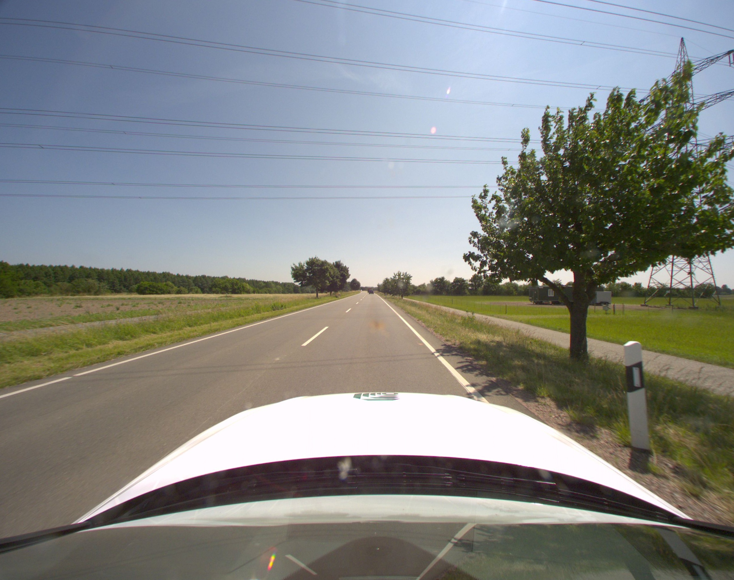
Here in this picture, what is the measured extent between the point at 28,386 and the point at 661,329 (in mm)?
25733

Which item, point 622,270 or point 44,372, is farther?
point 622,270

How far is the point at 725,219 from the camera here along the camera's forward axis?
5.53 m

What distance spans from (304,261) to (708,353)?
41595 mm

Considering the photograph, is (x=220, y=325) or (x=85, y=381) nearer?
(x=85, y=381)

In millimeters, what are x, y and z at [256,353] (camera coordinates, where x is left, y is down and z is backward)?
(2866, 1588, -6786)

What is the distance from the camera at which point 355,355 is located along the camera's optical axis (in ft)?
21.1

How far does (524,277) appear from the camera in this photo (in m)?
7.35

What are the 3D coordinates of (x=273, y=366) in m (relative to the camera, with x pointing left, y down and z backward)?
(2.03, 1.58, -5.65)

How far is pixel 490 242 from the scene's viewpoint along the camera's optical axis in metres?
7.74

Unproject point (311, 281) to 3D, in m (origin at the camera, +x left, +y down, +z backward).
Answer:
(9.64, -1.15, -43.34)

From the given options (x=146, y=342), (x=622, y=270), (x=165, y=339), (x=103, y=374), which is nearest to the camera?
(x=103, y=374)

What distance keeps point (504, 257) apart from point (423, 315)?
9.61 m

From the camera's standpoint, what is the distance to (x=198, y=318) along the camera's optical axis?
12764 mm

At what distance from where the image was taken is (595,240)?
612cm

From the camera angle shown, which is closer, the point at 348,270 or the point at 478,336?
the point at 478,336

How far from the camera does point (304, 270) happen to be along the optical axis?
142ft

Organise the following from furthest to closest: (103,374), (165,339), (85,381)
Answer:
1. (165,339)
2. (103,374)
3. (85,381)

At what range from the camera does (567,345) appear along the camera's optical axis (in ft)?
39.1

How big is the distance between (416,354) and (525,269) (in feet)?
10.6

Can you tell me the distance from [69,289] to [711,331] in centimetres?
12367

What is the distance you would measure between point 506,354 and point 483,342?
1437 mm

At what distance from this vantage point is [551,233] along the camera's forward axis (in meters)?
6.03
